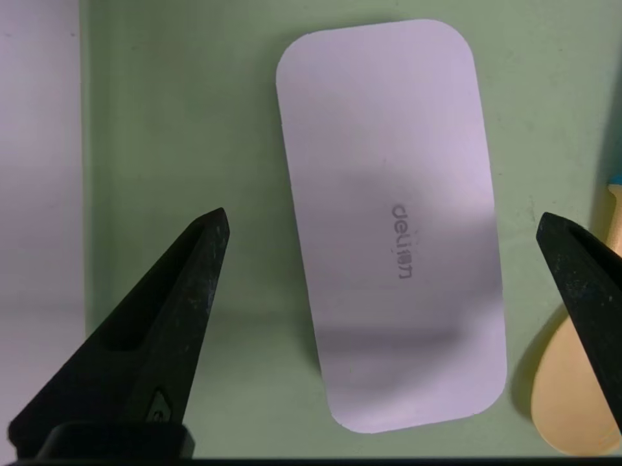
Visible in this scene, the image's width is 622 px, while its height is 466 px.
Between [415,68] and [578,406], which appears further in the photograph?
[578,406]

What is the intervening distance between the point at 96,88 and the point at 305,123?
82 mm

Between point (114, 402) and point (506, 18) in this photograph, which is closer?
point (114, 402)

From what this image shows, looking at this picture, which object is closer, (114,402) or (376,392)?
(114,402)

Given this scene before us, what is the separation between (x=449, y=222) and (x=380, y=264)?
0.024 metres

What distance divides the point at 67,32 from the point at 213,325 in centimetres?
11.6

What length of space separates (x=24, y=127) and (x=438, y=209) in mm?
147

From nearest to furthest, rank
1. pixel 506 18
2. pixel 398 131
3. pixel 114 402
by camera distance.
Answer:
pixel 114 402
pixel 398 131
pixel 506 18

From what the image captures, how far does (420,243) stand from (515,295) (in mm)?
60

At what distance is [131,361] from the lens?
0.074m

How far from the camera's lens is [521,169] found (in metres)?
0.149

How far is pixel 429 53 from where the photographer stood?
12.2 centimetres

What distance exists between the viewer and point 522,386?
15.7cm

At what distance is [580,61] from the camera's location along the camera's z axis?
5.68 inches

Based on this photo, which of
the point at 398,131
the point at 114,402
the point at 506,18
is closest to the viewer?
the point at 114,402

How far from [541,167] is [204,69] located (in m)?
0.127

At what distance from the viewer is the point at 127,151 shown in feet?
0.503

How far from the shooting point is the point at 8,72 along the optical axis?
0.509ft

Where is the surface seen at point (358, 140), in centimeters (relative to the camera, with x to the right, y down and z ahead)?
(1.4, -2.7, 12.2)

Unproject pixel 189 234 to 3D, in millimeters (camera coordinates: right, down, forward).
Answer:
(-30, 0, 106)

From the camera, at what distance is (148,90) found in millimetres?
151

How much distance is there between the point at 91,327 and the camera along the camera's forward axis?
160 mm

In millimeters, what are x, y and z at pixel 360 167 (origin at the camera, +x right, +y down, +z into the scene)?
(15, -19, 121)
